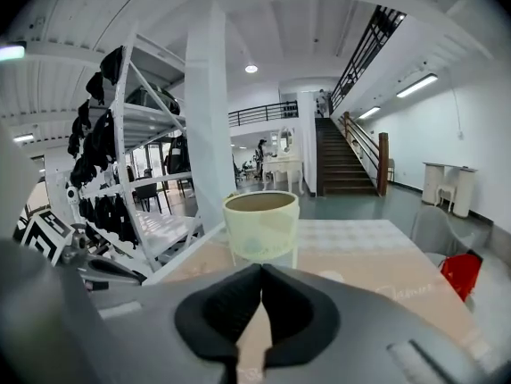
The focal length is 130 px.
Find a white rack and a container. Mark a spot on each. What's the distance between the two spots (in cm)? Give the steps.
White rack: pixel (160, 230), depth ≈ 92.4 cm
Container: pixel (262, 223), depth ≈ 23.7 cm
Difference in the image plane ≈ 85.8 cm
Depth difference = 92.4 - 23.7 = 68.7 cm
Straight-line distance = sqrt(difference in the image plane^2 + depth difference^2) = sqrt(85.8^2 + 68.7^2) = 109.9 cm
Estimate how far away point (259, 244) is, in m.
0.25
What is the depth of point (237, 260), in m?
0.29
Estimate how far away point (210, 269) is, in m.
0.34
